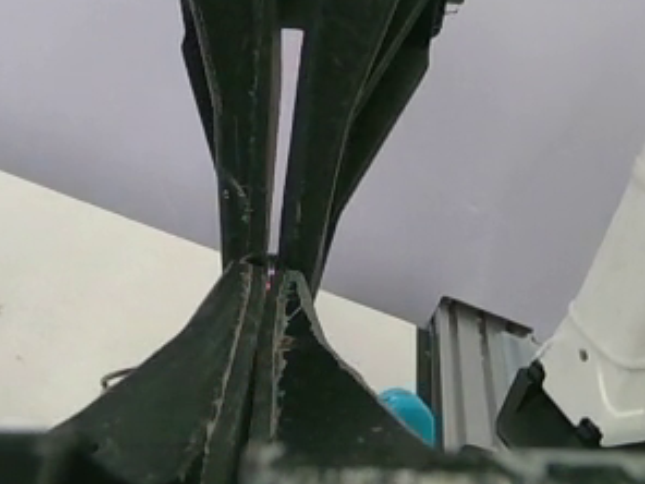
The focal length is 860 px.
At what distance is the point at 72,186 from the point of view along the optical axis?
81.1cm

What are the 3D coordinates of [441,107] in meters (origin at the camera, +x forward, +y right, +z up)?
(0.744, 0.103, 0.117)

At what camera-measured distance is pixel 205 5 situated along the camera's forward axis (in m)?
0.145

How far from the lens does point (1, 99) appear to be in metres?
0.778

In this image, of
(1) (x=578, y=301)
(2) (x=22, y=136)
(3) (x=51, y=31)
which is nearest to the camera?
(1) (x=578, y=301)

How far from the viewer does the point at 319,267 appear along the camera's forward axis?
161 millimetres

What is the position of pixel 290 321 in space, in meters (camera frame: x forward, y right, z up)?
(0.114, -0.004, -0.010)

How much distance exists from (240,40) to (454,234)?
66.6cm

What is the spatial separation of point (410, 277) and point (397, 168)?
0.366 feet

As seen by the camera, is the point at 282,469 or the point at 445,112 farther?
the point at 445,112

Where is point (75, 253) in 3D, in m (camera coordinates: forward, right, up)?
(0.687, -0.199, -0.009)

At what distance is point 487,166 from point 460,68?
94mm

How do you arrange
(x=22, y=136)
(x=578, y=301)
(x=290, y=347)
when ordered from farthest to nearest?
(x=22, y=136) → (x=578, y=301) → (x=290, y=347)

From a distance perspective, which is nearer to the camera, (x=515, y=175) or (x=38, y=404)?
(x=38, y=404)

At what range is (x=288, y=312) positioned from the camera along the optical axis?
118mm

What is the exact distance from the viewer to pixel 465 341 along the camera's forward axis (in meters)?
0.794

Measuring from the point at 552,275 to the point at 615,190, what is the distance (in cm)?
10.0

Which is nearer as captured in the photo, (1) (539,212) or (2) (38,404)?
(2) (38,404)

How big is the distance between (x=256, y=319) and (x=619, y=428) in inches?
15.28

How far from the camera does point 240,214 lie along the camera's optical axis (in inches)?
6.04

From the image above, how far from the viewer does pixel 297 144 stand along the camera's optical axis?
151mm

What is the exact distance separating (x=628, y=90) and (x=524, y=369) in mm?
329

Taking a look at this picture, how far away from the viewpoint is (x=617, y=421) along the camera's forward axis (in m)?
0.454
